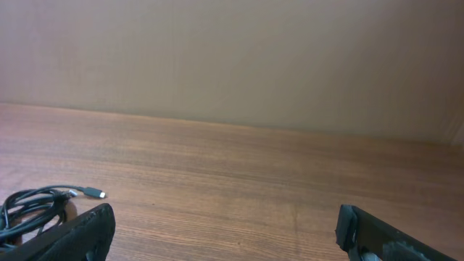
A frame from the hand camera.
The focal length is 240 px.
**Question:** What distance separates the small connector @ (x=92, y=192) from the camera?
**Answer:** roughly 0.359 m

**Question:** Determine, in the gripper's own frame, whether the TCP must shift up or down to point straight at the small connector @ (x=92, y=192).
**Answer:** down

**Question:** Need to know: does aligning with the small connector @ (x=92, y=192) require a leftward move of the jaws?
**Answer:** yes

